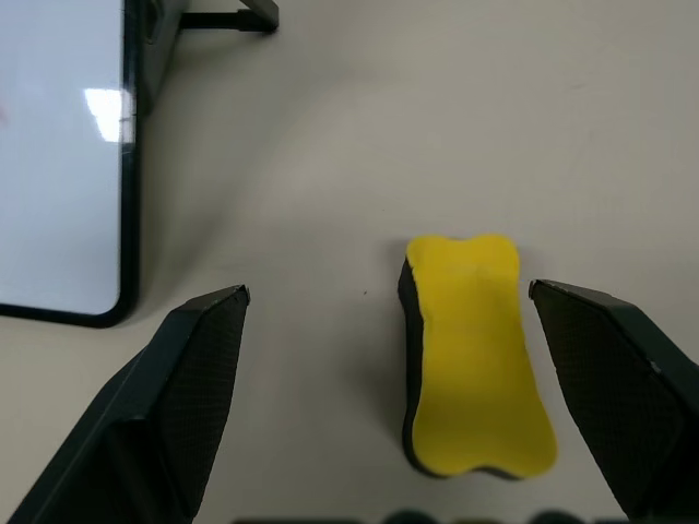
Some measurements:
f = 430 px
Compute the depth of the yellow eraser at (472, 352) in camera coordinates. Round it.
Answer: The yellow eraser at (472, 352) lies at roughly 5 inches from the camera.
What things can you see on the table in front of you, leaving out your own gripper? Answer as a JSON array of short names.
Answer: ["yellow and black eraser", "small whiteboard with a stand"]
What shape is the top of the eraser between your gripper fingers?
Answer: Oblong with a narrowed waist, like a bone
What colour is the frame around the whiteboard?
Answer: Black
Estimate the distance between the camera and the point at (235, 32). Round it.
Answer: The scene depth at the point at (235, 32) is 7 inches.
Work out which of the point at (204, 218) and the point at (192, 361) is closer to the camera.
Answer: Of the point at (204, 218) and the point at (192, 361), the camera is closer to the point at (192, 361).
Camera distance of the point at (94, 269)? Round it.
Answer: The distance from the camera to the point at (94, 269) is 5 inches.
